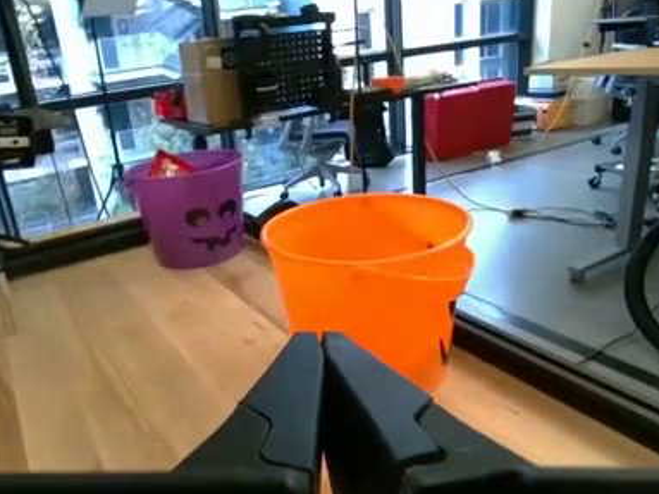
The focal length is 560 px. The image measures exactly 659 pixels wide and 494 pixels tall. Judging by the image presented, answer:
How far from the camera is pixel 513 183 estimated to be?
401.0 centimetres

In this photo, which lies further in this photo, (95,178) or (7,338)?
(95,178)

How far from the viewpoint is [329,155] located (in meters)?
3.942

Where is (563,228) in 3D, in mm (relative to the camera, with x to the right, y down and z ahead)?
(1255, -100, 3162)

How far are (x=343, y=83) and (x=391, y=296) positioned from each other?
2606 millimetres

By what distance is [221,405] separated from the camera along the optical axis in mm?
398

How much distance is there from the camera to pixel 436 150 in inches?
180.66

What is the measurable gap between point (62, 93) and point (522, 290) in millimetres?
2984

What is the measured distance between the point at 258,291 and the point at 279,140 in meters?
3.363

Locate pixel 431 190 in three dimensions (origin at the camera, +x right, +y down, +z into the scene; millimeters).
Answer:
(703, -398, 4042)

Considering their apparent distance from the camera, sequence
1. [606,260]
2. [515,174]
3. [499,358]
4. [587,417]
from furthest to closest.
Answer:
1. [515,174]
2. [606,260]
3. [499,358]
4. [587,417]

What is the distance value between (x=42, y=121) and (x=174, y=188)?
156mm

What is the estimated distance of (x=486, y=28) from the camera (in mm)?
4917

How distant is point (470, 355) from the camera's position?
44.1 centimetres

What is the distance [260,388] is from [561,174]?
4.406m

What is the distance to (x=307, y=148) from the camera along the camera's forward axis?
3903mm

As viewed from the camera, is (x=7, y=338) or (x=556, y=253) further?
(x=556, y=253)

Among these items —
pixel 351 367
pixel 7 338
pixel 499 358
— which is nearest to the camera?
pixel 351 367

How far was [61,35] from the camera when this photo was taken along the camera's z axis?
133.92 inches

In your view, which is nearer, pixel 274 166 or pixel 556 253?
pixel 556 253

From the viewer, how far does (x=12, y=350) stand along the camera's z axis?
1.620 ft

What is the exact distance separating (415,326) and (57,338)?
352mm

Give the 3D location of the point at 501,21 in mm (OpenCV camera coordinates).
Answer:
(1453, -1926, 4973)
